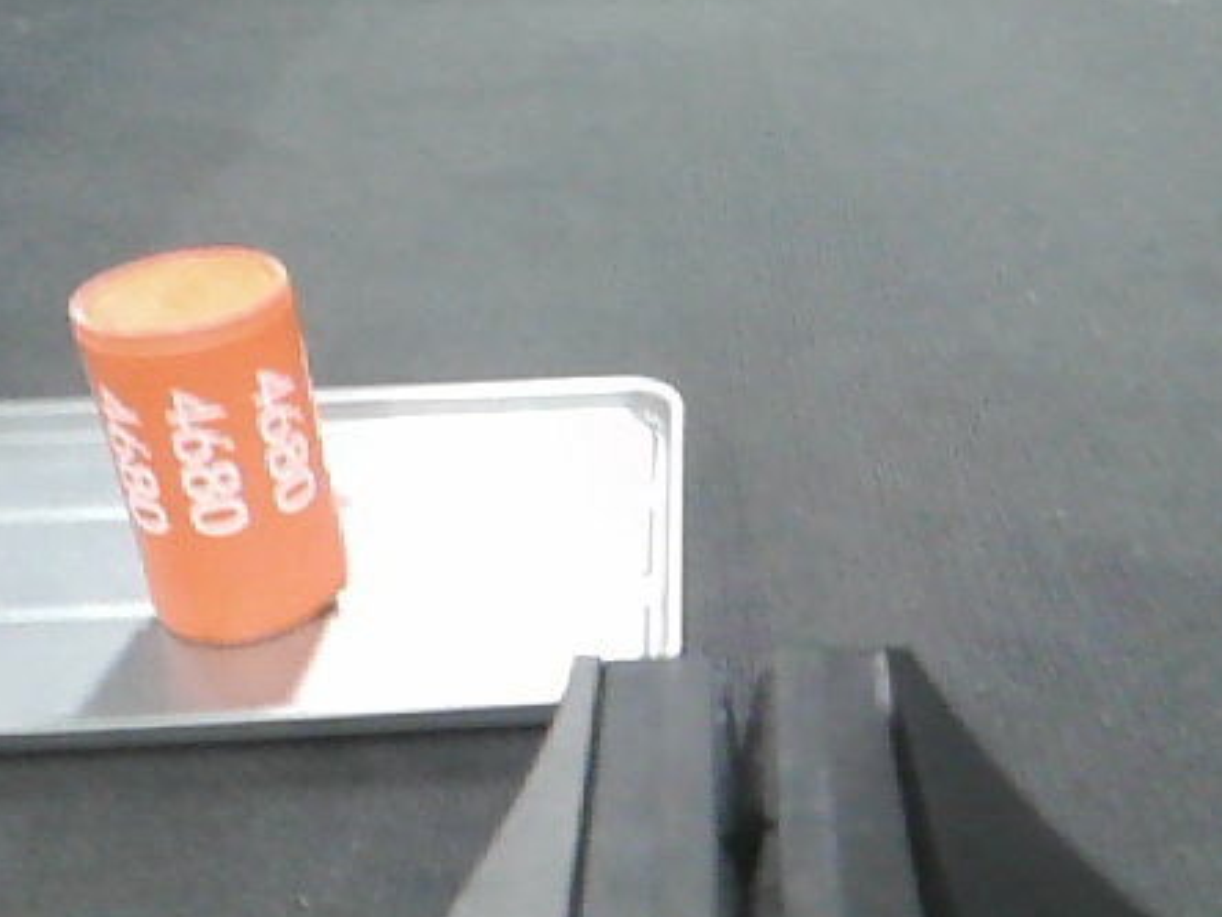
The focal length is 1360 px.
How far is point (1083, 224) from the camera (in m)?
0.534
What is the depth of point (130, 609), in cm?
33.2
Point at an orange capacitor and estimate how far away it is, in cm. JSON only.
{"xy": [191, 337], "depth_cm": 28.6}
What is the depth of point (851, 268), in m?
0.505
